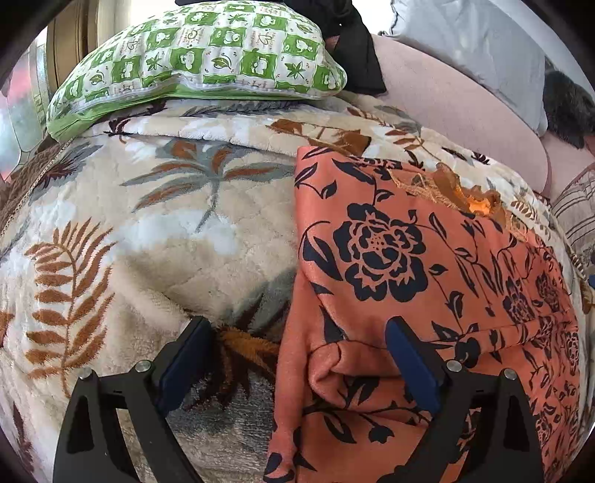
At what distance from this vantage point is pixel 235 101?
27.2cm

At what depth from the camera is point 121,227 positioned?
0.14m

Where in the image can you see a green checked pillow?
(200,62)

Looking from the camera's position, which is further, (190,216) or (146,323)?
(190,216)

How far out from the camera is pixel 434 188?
0.22 metres

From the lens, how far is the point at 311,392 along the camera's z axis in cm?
9.0

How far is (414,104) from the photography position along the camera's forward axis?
0.33 m

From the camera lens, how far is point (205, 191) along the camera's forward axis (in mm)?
171

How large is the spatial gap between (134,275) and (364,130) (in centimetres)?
33.2

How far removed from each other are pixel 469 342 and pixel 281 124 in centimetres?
28.2

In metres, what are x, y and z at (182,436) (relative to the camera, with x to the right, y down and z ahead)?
(-0.055, 0.088, 0.074)

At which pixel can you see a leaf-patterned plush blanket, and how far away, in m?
[148, 222], 0.145 m

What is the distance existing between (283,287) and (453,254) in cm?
13.4

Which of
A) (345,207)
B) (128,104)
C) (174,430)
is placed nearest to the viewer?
(174,430)

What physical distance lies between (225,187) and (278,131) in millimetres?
87

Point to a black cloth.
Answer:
(356,48)

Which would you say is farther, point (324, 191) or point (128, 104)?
point (128, 104)

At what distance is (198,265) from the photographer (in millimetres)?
133

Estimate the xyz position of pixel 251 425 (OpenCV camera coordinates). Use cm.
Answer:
(-2.2, 8.3, 8.7)

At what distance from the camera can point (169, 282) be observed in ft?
0.40
